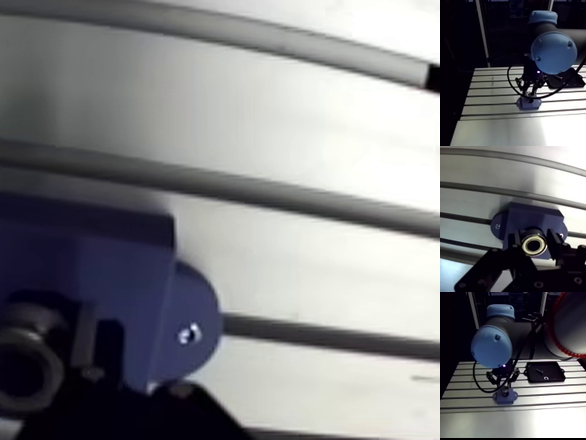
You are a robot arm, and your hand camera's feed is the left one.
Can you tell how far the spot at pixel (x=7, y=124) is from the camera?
around 7.7 inches
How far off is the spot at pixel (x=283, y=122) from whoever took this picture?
around 8.0 inches
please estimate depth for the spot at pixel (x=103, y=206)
around 8.1 inches
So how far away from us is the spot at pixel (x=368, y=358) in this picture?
around 9.4 inches
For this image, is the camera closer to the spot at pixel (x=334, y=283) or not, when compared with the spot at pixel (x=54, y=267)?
no
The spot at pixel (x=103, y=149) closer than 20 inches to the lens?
yes
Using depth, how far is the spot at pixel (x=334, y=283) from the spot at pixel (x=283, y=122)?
around 2.4 inches
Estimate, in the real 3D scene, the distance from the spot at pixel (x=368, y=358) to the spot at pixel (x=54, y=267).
around 4.9 inches
